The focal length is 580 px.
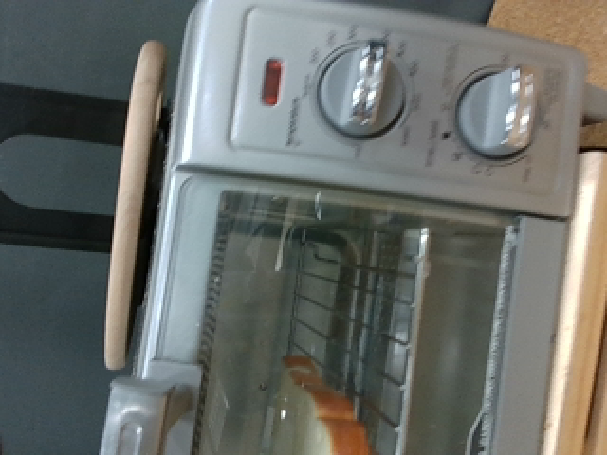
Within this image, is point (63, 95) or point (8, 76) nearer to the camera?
point (63, 95)

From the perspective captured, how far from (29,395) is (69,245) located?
0.656 ft

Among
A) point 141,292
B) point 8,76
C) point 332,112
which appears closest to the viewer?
point 332,112

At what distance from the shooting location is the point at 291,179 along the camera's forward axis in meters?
0.249

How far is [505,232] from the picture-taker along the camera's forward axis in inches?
10.39

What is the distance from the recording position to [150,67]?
0.964 feet

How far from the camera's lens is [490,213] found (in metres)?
0.261

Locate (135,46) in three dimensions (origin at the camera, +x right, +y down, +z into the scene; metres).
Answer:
(-0.148, -0.150, 0.485)

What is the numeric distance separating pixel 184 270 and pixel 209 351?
38 mm

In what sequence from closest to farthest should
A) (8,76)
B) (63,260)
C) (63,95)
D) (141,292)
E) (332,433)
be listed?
(332,433) → (141,292) → (63,95) → (8,76) → (63,260)

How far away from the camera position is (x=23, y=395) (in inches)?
21.17

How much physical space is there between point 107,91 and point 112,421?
0.349m

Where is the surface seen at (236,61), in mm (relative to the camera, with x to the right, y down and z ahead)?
(-33, -70, 248)

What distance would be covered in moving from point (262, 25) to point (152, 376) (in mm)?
156

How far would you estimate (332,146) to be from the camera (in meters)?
0.248

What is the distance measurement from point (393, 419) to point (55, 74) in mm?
385

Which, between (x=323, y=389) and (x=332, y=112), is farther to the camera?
(x=323, y=389)

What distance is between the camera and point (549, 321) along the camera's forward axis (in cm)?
26.5

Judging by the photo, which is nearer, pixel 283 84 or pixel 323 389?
pixel 283 84

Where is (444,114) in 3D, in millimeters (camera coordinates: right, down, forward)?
(57, -49, 253)

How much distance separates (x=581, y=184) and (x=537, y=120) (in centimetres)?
3.6

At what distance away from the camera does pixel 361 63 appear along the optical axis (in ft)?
0.757

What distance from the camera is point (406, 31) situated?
0.823ft
